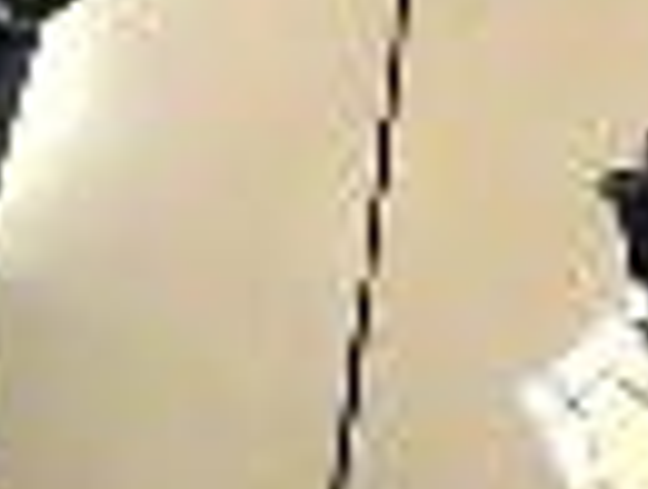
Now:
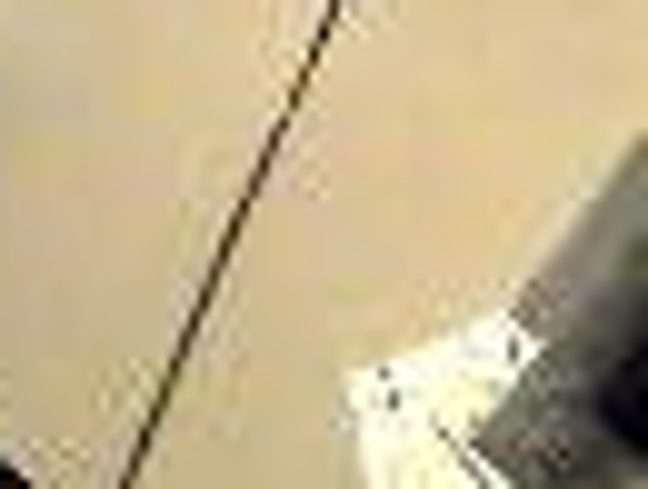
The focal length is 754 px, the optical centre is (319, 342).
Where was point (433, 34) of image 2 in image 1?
[491, 68]
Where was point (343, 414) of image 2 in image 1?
[529, 430]
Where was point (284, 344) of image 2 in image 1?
[446, 394]
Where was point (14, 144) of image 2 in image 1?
[129, 311]
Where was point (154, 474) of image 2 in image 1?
out of view
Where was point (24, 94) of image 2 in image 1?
[126, 265]
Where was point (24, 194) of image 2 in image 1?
[151, 351]
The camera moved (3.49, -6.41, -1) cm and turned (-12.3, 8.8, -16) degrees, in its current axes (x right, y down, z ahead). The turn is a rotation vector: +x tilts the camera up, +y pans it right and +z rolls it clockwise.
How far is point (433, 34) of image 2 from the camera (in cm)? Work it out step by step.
Match in image 1: (491, 68)
Lens distortion: too large to triangulate
Depth by eye ≈ 51.5 cm
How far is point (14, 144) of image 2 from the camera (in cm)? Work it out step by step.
Match in image 1: (129, 311)
Lens distortion: too large to triangulate
Depth by eye ≈ 75.1 cm
